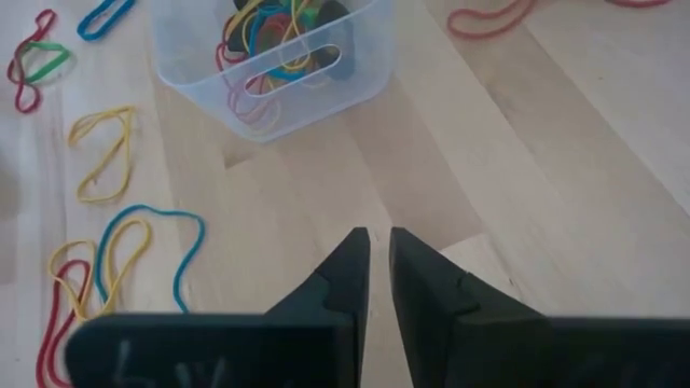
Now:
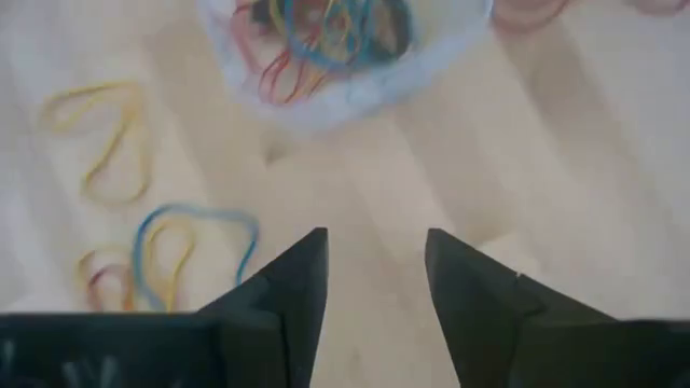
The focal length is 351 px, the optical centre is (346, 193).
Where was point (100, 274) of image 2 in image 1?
[68, 265]
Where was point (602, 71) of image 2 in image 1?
[574, 68]
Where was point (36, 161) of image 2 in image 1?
[53, 169]
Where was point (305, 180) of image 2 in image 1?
[256, 182]
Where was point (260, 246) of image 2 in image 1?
[205, 244]
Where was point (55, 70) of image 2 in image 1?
[87, 101]
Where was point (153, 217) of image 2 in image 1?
[123, 215]
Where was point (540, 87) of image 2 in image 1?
[502, 87]
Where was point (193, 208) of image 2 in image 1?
[156, 208]
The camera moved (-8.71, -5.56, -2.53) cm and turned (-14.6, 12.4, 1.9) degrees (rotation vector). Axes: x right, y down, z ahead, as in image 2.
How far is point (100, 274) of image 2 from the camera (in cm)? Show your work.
Same point in image 1: (68, 265)
Lens distortion: small
With the camera's turn undone = (68, 265) rotated by (14.6, -12.4, -1.9) degrees = (-71, 193)
Shift in x = -71 - 100 = -171 px
Pixels from centre = -71 - 346 = -417 px
Depth = (focal length * move right - pixels from centre * move ahead) / shift = (351 * (-8.71) - (-417) * (-2.53)) / (-171) = (-3057.21 - 1055.01) / (-171) = -4112.22 / (-171) = 24.0 cm
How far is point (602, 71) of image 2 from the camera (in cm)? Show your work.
Same point in image 1: (574, 68)
Lens distortion: small
With the camera's turn undone = (574, 68) rotated by (14.6, -12.4, -1.9) degrees = (493, -30)
Shift in x = 493 - 602 = -109 px
Pixels from centre = 493 - 346 = 147 px
Depth = (focal length * move right - pixels from centre * move ahead) / shift = (351 * (-8.71) - 147 * (-2.53)) / (-109) = (-3057.21 - (-371.91)) / (-109) = -2685.3 / (-109) = 24.6 cm
